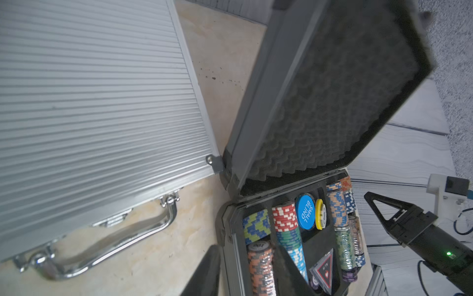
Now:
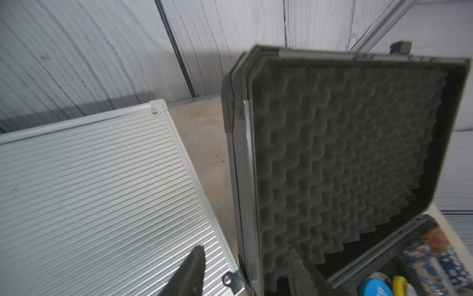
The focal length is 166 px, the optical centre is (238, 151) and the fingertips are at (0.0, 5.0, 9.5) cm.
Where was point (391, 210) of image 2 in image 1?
[329, 159]
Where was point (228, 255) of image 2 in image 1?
[213, 144]
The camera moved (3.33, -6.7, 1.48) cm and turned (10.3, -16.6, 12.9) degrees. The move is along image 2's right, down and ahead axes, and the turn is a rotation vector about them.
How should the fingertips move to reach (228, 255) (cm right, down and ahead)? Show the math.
Match in image 1: (213, 144)
Lens distortion: small, but non-square pixels can throw off triangulation
Estimated depth ≈ 15.4 cm
Right of the camera ≈ -1.0 cm
Down from the camera ≈ 9.1 cm
Offset = (right, down, depth) - fingertips = (-1.0, 9.1, 15.4) - (0.0, 5.0, 9.5) = (-1.0, 4.1, 5.9) cm
Is that point where the fingertips would close? no
